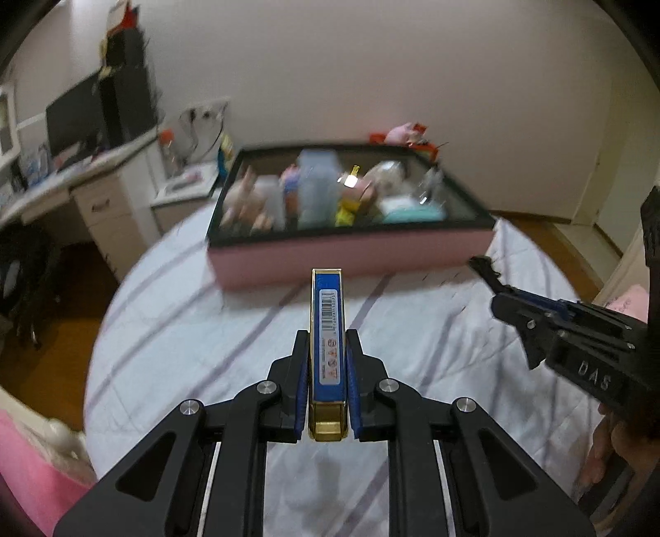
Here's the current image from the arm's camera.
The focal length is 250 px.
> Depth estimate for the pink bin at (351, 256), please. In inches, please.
It's 8.4in away.
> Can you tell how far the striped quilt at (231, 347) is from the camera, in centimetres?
Approximately 17.4cm.
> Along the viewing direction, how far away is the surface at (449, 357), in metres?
Close to 0.170m.
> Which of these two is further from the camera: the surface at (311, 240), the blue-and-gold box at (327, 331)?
The farther one is the surface at (311, 240).
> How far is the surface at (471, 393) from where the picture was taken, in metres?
0.146m.
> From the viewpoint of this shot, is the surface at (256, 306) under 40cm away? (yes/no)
yes
